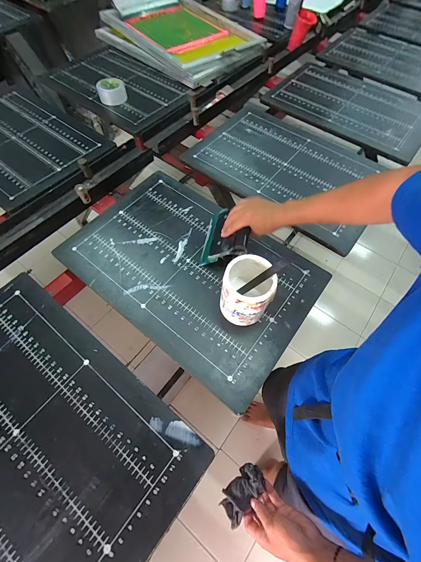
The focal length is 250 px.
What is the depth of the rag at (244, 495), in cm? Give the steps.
Edges: (260, 469), (226, 514)
True size ~ 10.8 cm
Size in pixels = sqrt((260 - 226)**2 + (514 - 469)**2) = 56 px
Distance from the camera = focal length * true size / size in pixels = 250 * 10.8 / 56 = 48.2 cm
